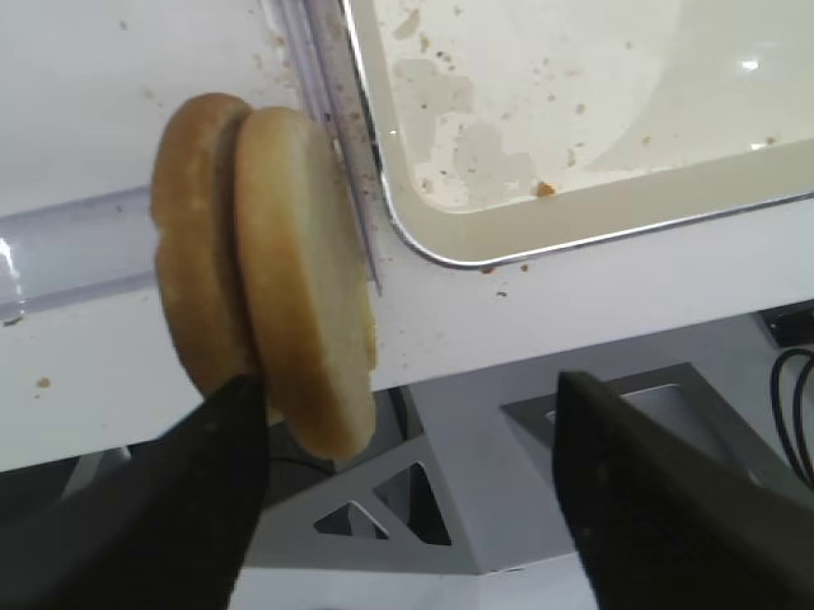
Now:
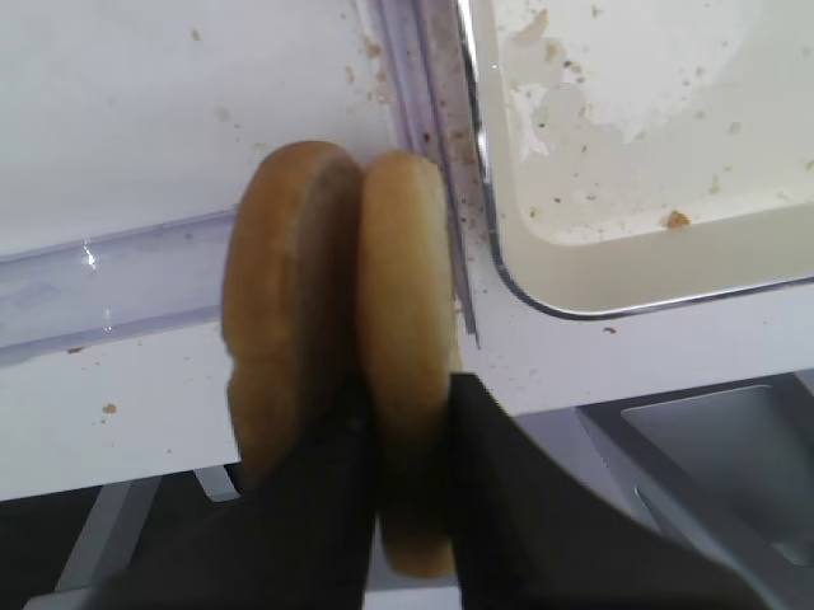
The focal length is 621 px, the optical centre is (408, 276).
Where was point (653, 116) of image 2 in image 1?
[514, 99]
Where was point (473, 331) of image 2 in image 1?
[381, 294]
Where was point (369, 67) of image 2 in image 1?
[275, 56]
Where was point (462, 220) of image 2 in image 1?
[364, 192]
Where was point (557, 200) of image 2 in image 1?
[443, 172]
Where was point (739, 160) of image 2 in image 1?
[588, 137]
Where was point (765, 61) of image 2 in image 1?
[598, 52]
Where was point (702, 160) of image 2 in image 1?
[559, 137]
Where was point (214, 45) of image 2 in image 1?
[140, 35]
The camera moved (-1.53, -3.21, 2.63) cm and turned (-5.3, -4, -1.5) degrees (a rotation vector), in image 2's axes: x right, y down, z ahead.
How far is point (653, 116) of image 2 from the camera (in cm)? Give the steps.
Match in image 1: (514, 99)
Lens distortion: small
Corrected for the turn = (514, 99) rotated by (5.3, 4, 1.5) degrees = (569, 35)
Disparity in x = 569 - 653 = -84 px
Pixels from centre = 569 - 408 = 161 px
Depth = (focal length * move right - pixels from centre * move ahead) / disparity = (621 * (-1.53) - 161 * 2.63) / (-84) = (-950.13 - 423.43) / (-84) = -1373.56 / (-84) = 16.4 cm
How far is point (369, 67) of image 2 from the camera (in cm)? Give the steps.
Match in image 1: (275, 56)
Lens distortion: small
Corrected for the turn = (275, 56) rotated by (5.3, 4, 1.5) degrees = (322, -11)
Disparity in y = -11 - 67 = -78 px
Pixels from centre = -11 - 276 = -287 px
Depth = (focal length * move down - pixels from centre * move ahead) / disparity = (621 * (-3.21) - (-287) * 2.63) / (-78) = (-1993.41 - (-754.81)) / (-78) = -1238.6 / (-78) = 15.9 cm
